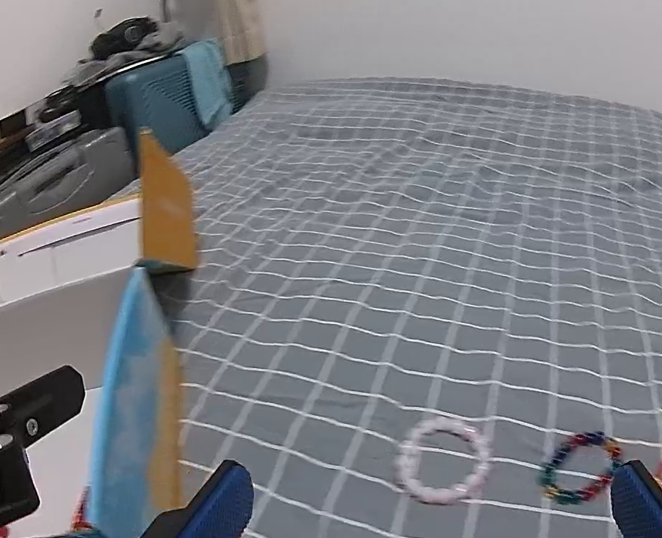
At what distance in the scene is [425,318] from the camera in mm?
428

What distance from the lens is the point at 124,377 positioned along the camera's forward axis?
0.27 meters

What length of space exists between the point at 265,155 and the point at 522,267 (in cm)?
61.9

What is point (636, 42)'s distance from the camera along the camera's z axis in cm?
80.1

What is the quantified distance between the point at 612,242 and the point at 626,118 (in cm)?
50.9

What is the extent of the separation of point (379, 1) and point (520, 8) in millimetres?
367

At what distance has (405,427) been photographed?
32.3 cm

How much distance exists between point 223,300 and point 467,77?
2.973ft

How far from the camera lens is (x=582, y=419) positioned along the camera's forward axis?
296mm

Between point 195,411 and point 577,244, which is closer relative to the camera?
point 195,411

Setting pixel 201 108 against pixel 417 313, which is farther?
pixel 201 108

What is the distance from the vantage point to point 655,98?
2.765 ft

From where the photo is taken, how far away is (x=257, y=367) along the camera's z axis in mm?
399

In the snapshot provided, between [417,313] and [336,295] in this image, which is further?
[336,295]

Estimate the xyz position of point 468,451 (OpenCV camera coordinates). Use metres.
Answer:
(0.098, 0.133, 0.294)

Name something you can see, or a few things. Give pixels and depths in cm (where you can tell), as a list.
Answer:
- grey checked bedspread (498,278): 48.1 cm
- pink bead bracelet (443,459)
- multicoloured bead bracelet (581,466)

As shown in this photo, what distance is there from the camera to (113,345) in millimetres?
275

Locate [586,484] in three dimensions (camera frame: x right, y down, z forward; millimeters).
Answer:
(176, 150, 249)
